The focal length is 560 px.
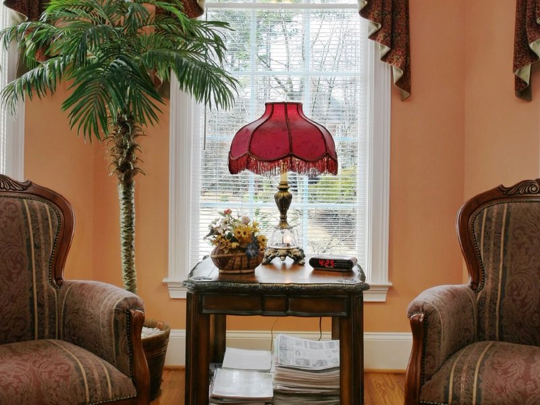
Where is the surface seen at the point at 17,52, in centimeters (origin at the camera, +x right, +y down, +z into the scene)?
(-118, -70, 262)

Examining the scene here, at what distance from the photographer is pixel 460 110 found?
3070 millimetres

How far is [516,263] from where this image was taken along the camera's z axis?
6.85 ft

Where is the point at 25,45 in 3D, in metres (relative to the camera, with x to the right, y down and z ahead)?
(-1.11, -0.71, 2.54)

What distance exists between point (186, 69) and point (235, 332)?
4.99 feet

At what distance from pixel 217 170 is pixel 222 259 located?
1.04m

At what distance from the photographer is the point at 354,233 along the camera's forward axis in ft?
10.4

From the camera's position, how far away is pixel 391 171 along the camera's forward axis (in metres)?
3.08

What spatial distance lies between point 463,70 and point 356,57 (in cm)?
58

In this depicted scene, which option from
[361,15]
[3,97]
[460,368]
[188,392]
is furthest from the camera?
[361,15]

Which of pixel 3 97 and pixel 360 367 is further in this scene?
pixel 3 97

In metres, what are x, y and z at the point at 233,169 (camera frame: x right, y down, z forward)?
(-0.16, -0.15, 2.48)

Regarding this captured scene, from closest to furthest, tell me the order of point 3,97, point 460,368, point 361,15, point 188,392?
point 460,368, point 188,392, point 3,97, point 361,15

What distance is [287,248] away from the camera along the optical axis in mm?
2529

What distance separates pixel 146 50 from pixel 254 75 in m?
0.85

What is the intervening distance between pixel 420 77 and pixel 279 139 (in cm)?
114

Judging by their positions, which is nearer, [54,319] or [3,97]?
[54,319]

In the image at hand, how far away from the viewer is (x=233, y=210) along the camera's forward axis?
3219 millimetres

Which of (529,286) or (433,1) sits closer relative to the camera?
(529,286)

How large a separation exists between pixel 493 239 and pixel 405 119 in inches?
43.9

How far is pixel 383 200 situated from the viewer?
3068 mm

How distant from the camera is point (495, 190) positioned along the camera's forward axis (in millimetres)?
2189

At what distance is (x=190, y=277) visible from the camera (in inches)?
84.4
